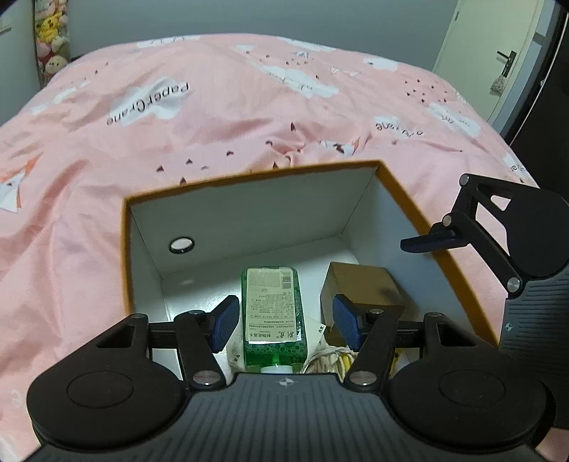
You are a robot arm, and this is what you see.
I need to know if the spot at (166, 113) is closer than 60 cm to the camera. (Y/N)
Y

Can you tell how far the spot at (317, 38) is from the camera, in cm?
154.6 cm

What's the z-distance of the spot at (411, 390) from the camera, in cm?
5.2 cm

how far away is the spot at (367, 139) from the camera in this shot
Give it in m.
0.446 m

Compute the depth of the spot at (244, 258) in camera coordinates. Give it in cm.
25.1 cm

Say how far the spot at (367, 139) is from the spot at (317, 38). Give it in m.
1.725 m

